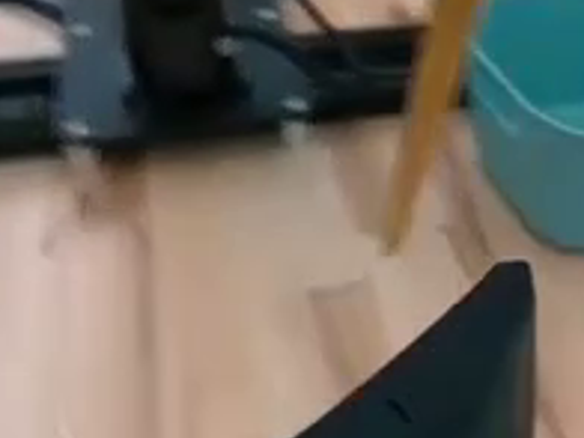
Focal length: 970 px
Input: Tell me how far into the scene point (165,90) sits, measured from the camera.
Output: 53.1 centimetres.
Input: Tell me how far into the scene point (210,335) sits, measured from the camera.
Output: 43.1 centimetres.
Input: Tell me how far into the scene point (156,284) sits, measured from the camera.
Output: 45.9 centimetres.
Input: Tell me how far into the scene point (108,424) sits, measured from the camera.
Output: 39.9 centimetres.
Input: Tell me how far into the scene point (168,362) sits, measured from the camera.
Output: 42.1 centimetres.
